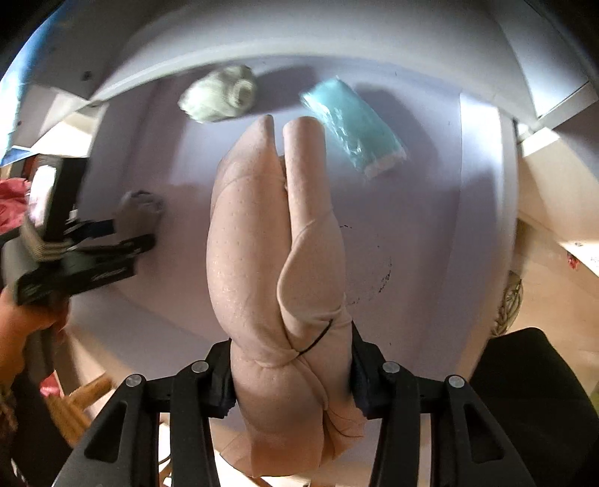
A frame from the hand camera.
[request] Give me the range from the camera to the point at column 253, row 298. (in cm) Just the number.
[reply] 7.4
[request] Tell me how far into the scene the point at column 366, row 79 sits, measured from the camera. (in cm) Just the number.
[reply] 17.6
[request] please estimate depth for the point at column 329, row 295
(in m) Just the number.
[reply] 0.080
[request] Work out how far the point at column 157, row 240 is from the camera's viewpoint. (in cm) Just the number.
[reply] 23.5
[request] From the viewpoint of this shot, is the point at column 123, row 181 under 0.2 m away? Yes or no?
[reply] no
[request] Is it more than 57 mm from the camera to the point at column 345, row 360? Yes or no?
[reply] yes
